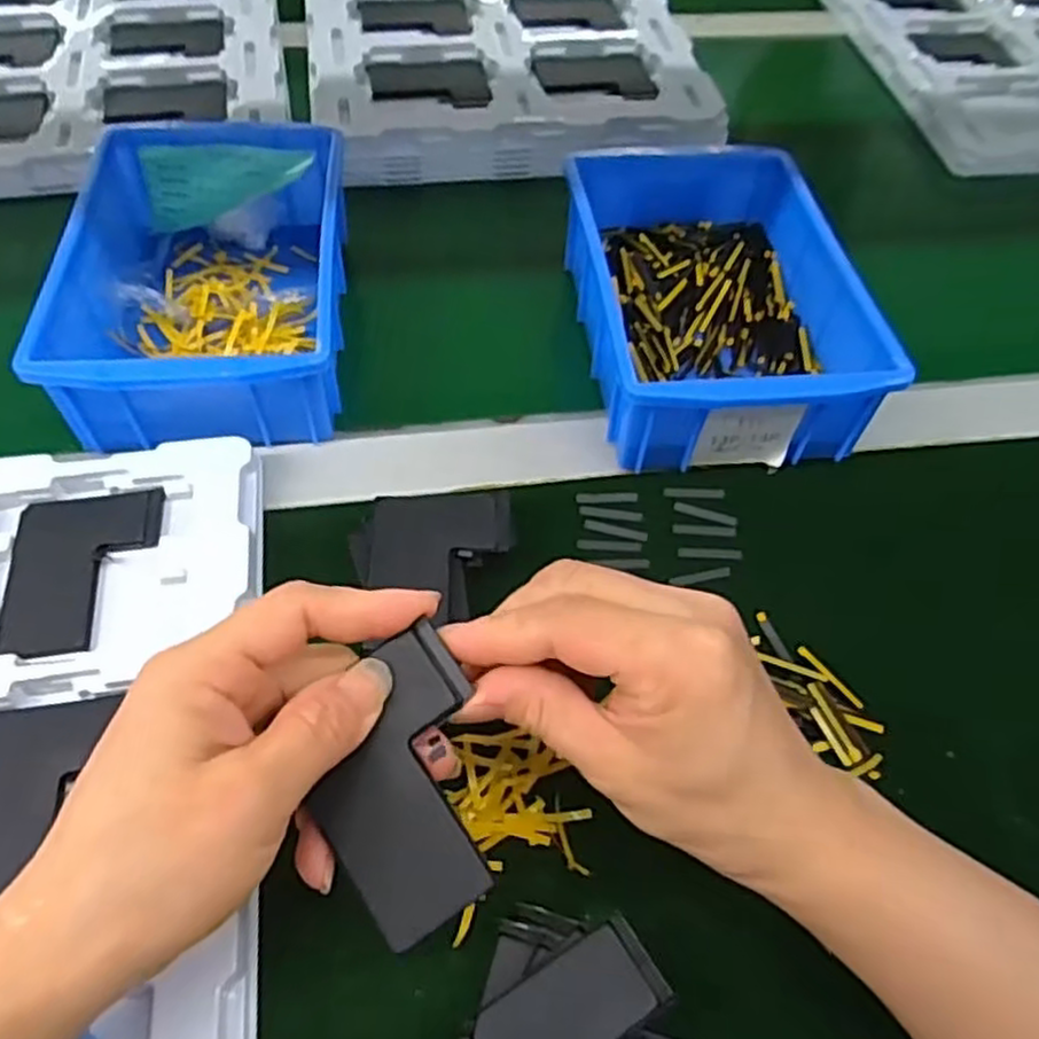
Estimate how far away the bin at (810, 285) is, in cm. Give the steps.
Opposite edges: (590, 364), (914, 366)
True size ≈ 17.6 cm
Size in the image = √((914 - 590)² + (366 - 364)²) = 324 px
Focal length ≈ 810 px
Distance = focal length · true size / size in the image = 810 · 17.6 / 324 = 44.0 cm
